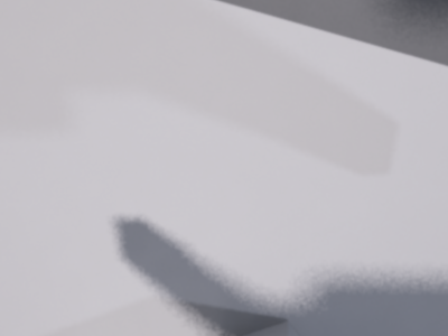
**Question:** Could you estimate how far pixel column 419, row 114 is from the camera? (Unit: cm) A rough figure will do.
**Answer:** 15

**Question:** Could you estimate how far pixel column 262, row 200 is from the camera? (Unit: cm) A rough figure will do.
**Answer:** 17

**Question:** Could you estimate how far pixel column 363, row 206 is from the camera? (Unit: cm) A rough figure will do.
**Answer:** 17

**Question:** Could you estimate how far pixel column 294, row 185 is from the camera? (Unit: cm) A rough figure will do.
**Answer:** 17

